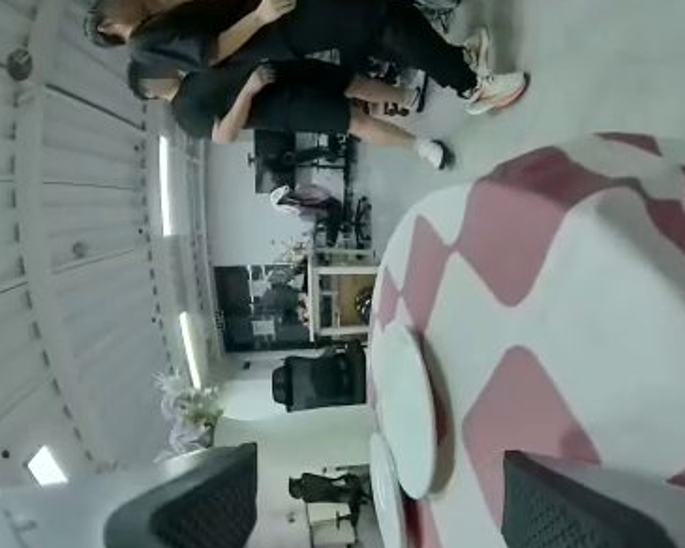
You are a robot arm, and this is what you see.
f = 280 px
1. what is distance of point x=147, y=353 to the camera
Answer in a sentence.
Point x=147, y=353 has a depth from the camera of 326.6cm.
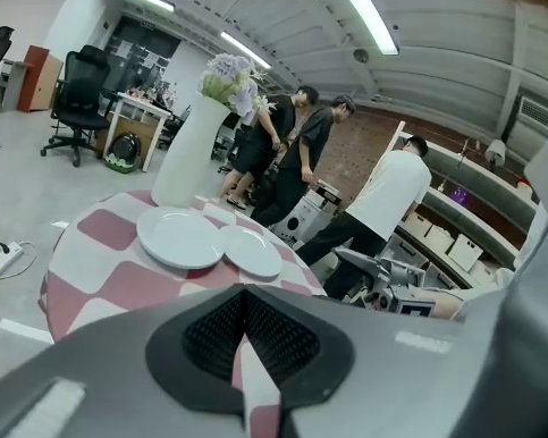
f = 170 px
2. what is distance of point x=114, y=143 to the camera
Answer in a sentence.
Point x=114, y=143 has a depth from the camera of 115.4cm.
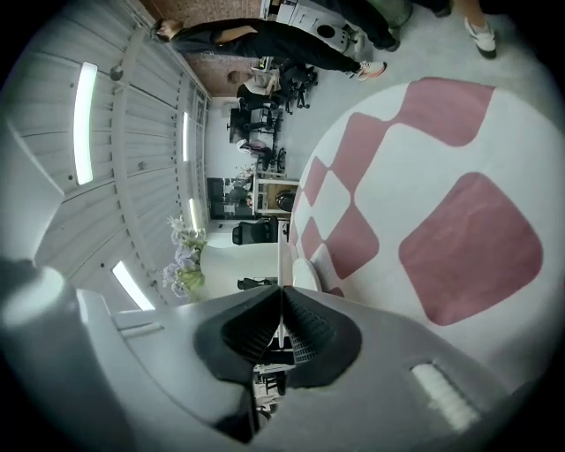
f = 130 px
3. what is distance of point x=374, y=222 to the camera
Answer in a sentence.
Point x=374, y=222 has a depth from the camera of 11.0cm.
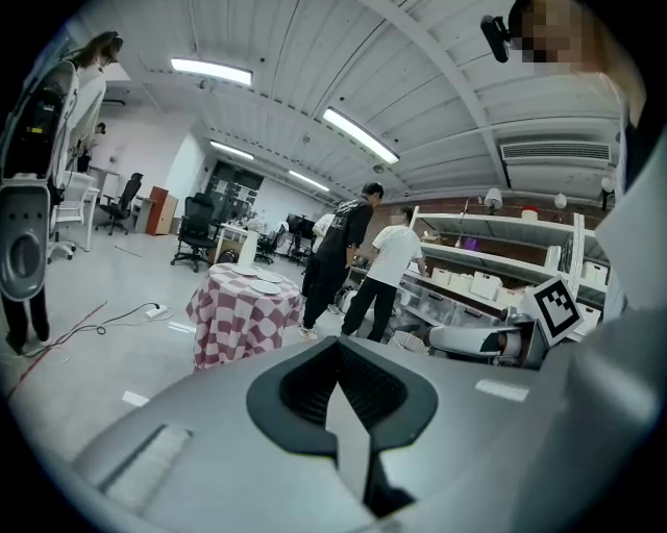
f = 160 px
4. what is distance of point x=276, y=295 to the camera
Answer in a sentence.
Point x=276, y=295 has a depth from the camera of 69.9cm.
